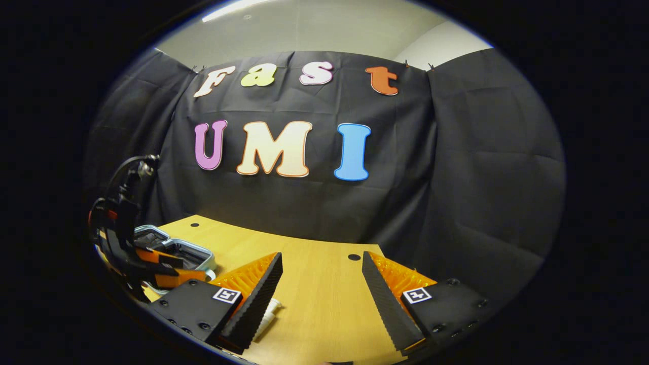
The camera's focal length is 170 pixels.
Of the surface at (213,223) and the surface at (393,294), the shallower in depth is the surface at (393,294).
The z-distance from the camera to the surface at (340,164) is 783 millimeters.
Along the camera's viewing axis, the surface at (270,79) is 721 millimeters out.
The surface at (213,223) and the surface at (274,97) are 875 millimeters apart.
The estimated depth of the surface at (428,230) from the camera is 747 millimeters.
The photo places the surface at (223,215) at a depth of 787 millimeters.
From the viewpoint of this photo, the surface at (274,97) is 738 millimeters away.
